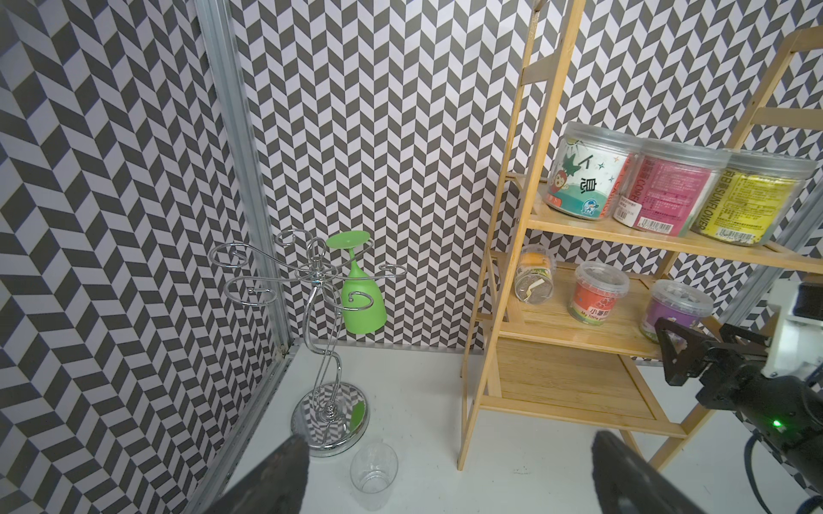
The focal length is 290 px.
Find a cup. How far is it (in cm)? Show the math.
Position in the image: (373, 470)
Opposite edges: (350, 468), (392, 482)
Size in the image = √((392 - 350)² + (482 - 468)²) = 44 px
True size ≈ 7.6 cm
Distance from the camera = focal length · true size / size in the image = 290 · 7.6 / 44 = 50.1 cm
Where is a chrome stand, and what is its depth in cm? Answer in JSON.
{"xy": [330, 416], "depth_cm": 56.3}
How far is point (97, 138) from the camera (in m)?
0.312
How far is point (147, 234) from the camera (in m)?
0.374
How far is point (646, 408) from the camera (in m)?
0.466
